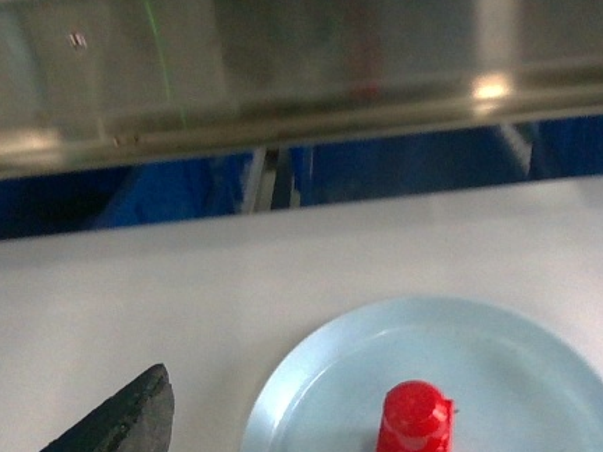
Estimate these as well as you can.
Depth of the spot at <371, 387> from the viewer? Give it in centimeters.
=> roughly 30.0cm
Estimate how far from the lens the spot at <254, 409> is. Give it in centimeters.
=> roughly 29.3cm
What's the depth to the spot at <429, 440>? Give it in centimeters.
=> roughly 23.3cm
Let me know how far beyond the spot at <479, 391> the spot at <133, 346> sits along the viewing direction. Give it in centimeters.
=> roughly 6.2cm
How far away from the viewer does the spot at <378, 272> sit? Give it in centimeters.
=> roughly 36.7cm
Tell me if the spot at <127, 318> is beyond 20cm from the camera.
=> yes
